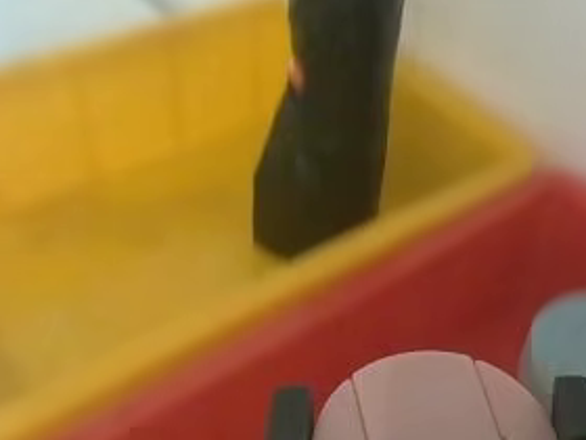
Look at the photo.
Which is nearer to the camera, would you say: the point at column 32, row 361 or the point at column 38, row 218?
I'd say the point at column 32, row 361.
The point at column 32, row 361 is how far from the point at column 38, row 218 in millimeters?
Straight line: 83 millimeters.
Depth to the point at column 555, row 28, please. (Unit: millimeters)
Looks like 308 millimeters.
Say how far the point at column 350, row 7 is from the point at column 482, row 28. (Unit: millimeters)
My estimate is 78 millimeters.
